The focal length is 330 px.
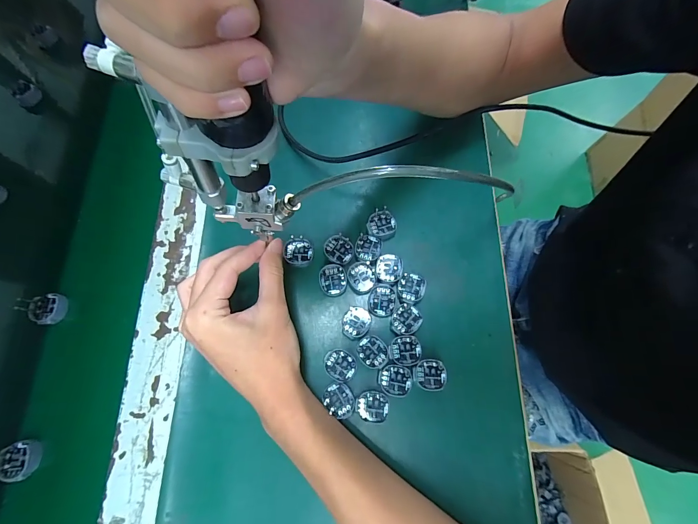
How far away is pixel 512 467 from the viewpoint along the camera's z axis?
0.263 meters

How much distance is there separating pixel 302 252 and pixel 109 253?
23.9 centimetres

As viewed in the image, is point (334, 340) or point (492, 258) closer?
point (334, 340)

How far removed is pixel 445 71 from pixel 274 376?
0.245 m

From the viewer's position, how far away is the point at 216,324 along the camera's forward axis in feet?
0.748

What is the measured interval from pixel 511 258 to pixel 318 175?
1.048 ft

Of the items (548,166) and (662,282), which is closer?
(662,282)

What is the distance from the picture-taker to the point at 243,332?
9.20 inches

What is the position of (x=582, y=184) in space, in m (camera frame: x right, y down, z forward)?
(0.839, -0.278, 1.174)

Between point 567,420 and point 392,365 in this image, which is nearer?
point 392,365

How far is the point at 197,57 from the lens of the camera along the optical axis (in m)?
0.099

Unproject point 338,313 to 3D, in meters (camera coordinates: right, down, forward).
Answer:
(-0.010, 0.047, 0.293)

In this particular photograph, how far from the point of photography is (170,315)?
11.90 inches

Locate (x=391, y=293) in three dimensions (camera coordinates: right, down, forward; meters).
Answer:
(0.039, 0.029, 0.299)

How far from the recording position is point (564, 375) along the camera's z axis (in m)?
0.363

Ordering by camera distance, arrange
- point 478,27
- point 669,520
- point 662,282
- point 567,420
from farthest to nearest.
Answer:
point 669,520 > point 567,420 > point 478,27 > point 662,282

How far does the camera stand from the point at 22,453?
274 millimetres

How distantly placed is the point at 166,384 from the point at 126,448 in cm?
5.6

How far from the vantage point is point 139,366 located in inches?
11.38

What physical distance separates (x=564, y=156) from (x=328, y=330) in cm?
127.7

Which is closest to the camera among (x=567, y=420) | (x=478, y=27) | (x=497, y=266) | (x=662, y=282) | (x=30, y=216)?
(x=662, y=282)

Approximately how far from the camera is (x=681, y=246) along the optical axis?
21.8 cm

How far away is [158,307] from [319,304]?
0.152 m
